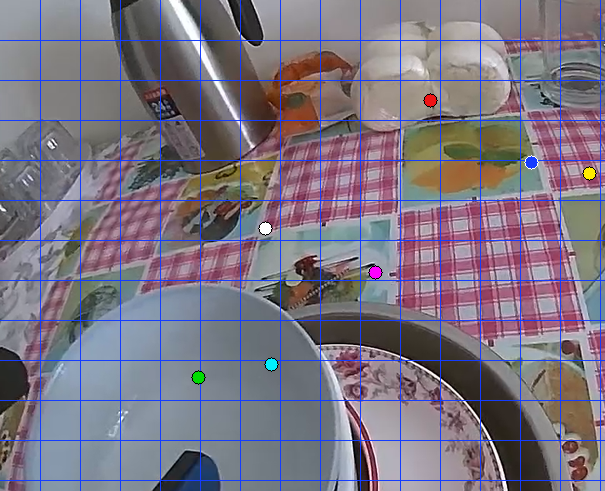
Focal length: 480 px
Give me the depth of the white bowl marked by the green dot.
The camera is 16.7 centimeters from the white bowl marked by the green dot.
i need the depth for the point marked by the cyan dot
Its depth is about 15.2 centimeters.
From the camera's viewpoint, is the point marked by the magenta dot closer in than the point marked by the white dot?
Yes
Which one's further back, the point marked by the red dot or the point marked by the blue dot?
The point marked by the red dot lies farther out.
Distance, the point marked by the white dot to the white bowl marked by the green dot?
Roughly 25.9 centimeters.
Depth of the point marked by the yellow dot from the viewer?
32.4 centimeters.
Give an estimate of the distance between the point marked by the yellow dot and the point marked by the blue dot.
Around 4.9 centimeters, point to point.
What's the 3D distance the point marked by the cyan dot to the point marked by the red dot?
It comes to 34.2 centimeters.
